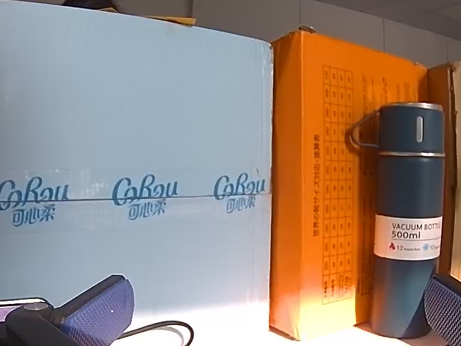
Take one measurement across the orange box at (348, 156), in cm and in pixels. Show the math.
Actual size ≈ 27.9 cm
Edge pixels: (347, 326), (350, 43)
Apparent size = sqrt((350 - 347)^2 + (326 - 43)^2) = 283 px
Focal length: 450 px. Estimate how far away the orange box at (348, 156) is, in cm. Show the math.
Distance from the camera = focal length * actual size / apparent size = 450 * 27.9 / 283 = 44.4 cm
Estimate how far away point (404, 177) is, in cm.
39.2
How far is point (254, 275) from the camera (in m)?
0.389
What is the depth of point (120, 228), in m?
0.307
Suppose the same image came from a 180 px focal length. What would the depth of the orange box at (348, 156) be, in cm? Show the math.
Distance from the camera = focal length * actual size / apparent size = 180 * 27.9 / 283 = 17.7 cm
